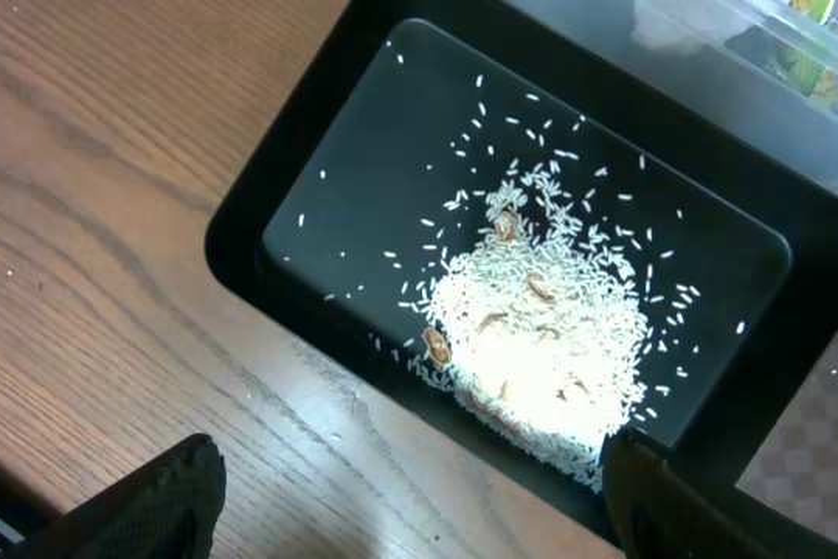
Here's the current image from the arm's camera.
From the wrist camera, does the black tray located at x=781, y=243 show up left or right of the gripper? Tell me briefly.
The black tray? right.

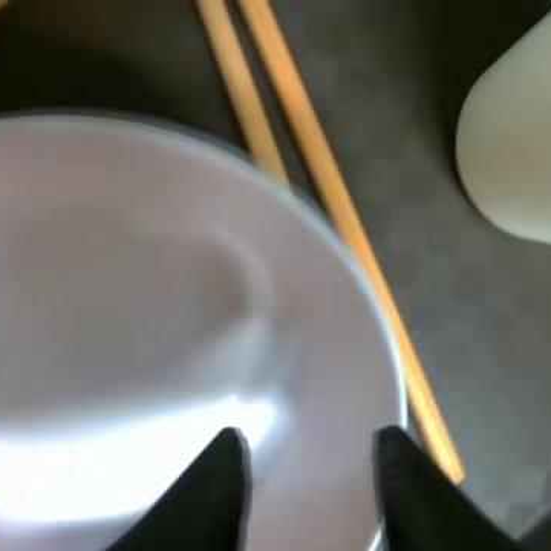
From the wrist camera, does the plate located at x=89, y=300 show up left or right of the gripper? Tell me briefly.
The plate located at x=89, y=300? left.

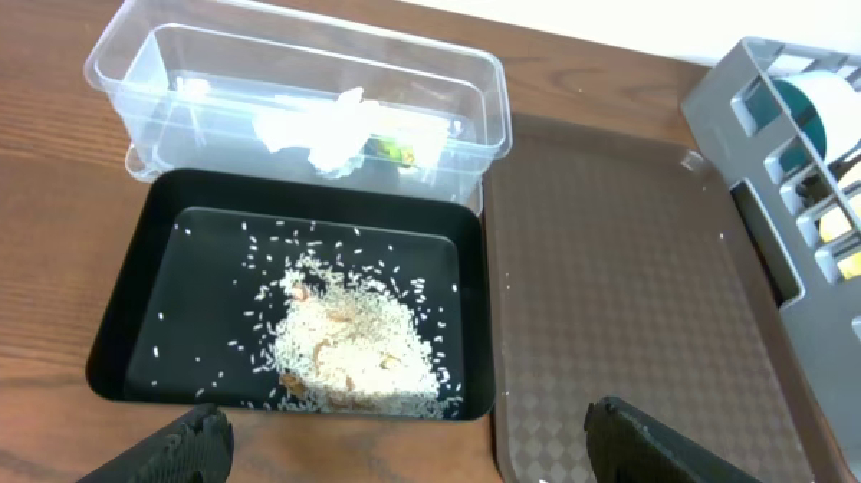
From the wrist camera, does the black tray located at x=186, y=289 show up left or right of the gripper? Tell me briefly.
The black tray? left.

